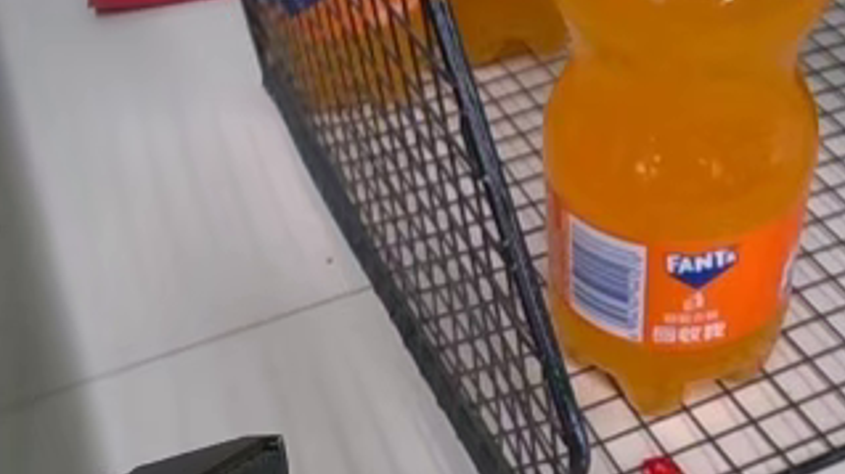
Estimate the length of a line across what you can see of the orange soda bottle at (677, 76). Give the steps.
True size ≈ 5.2 cm
Edge pixels: (563, 75), (801, 79)
Apparent size = √((801 − 563)² + (79 − 75)²) = 238 px
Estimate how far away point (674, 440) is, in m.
0.282
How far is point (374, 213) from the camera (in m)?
0.309
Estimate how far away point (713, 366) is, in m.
0.270
